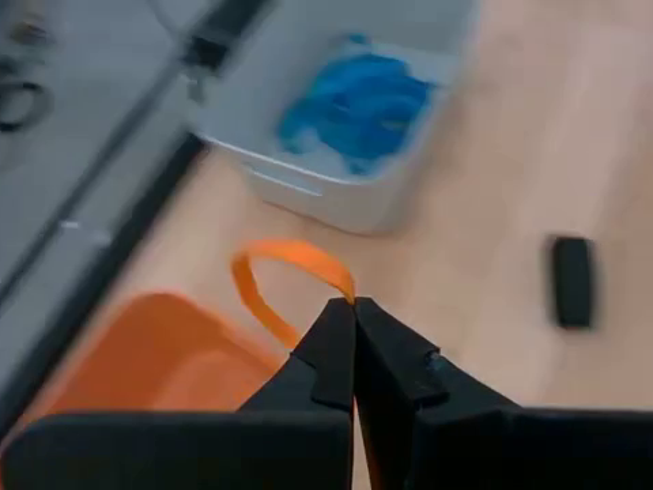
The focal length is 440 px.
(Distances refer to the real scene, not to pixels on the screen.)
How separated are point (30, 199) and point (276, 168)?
5.724 feet

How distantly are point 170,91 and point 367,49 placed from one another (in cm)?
152.6

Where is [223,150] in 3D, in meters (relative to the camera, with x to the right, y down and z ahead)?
(-0.067, -0.061, 0.283)

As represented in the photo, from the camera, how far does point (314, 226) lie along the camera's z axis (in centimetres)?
32.9

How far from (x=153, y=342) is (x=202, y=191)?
0.474ft

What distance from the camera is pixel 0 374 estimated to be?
1320 millimetres

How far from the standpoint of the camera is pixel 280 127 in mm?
363

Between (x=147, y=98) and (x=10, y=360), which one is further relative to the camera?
(x=147, y=98)

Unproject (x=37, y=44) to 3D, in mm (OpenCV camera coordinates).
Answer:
(-1393, -967, 2058)

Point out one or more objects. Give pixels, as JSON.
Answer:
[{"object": "orange rubber band", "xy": [279, 272]}]

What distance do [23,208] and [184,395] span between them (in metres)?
1.700

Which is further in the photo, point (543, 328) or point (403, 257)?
point (403, 257)

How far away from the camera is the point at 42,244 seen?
1.511 meters

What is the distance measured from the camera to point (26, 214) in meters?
1.593

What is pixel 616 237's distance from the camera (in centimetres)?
28.0

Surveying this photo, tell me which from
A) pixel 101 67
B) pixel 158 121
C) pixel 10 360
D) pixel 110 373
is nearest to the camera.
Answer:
pixel 110 373

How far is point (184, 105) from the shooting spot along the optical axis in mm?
1652

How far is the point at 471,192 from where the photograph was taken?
314 mm
